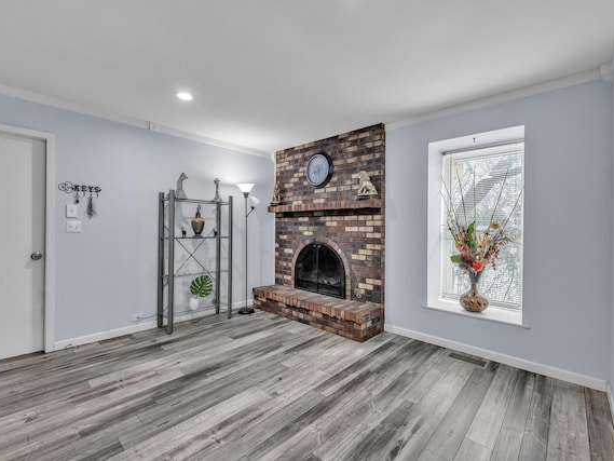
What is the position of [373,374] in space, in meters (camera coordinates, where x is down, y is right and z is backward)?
(1.17, 0.55, -2.49)

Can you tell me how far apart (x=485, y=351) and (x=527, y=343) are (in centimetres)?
35

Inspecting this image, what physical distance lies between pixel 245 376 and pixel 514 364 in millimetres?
2264

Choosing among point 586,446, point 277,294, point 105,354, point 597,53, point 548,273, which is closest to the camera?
point 586,446

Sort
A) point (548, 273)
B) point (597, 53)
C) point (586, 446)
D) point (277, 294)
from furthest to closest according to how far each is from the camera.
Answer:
1. point (277, 294)
2. point (548, 273)
3. point (597, 53)
4. point (586, 446)

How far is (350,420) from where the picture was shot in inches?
74.8

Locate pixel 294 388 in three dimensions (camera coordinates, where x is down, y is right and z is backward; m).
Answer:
(1.17, -0.09, -2.28)

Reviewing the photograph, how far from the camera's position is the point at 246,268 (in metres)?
4.43

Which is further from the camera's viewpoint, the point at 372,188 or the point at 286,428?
the point at 372,188

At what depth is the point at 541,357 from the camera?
243cm

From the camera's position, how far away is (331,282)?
3950 mm

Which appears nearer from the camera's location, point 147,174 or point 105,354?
point 105,354

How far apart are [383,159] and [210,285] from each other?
2666 mm

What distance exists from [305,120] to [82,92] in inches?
80.7

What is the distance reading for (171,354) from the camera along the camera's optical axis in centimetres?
288

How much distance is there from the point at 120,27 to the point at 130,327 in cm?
290

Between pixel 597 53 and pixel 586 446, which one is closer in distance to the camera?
pixel 586 446

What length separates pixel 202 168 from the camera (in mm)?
4019

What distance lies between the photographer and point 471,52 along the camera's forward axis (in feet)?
6.61

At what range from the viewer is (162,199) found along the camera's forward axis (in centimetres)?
363

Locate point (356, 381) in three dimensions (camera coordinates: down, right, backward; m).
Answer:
(1.18, 0.39, -2.37)

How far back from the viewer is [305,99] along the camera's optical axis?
282cm

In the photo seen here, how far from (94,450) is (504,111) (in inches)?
147
